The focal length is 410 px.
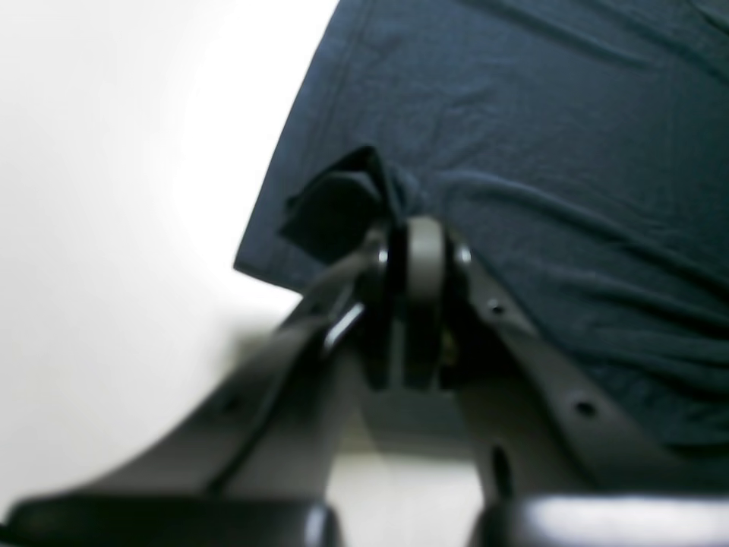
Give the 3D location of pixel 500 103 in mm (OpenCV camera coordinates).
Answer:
(93, -115, 271)

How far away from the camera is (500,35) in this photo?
0.952 feet

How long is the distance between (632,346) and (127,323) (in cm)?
27.4

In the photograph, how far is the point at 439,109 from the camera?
25.4cm

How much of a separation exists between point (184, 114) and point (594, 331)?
25.4 centimetres

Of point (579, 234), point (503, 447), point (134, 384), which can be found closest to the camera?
point (503, 447)

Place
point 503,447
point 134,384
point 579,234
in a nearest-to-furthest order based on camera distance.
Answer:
point 503,447, point 134,384, point 579,234

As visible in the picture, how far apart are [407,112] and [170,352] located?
0.587ft

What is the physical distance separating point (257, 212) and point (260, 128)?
4.6 centimetres

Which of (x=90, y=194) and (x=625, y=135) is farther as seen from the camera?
(x=625, y=135)

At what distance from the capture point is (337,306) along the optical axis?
8.7 cm

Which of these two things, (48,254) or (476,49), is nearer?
(48,254)

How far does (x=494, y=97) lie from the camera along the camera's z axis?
27.1cm

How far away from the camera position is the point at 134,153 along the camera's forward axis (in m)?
0.20

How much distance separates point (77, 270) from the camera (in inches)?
6.89

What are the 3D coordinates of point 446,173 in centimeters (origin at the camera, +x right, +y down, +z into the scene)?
(4.9, -5.9, 24.0)

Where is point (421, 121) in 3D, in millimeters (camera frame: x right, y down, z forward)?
(35, -91, 247)

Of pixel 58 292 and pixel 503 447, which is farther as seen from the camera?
pixel 58 292

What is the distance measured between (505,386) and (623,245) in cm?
25.2

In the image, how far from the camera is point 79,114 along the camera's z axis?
19.5 cm

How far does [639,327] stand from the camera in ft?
0.82

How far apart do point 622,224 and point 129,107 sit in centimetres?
30.0

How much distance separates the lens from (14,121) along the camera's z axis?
0.19 m
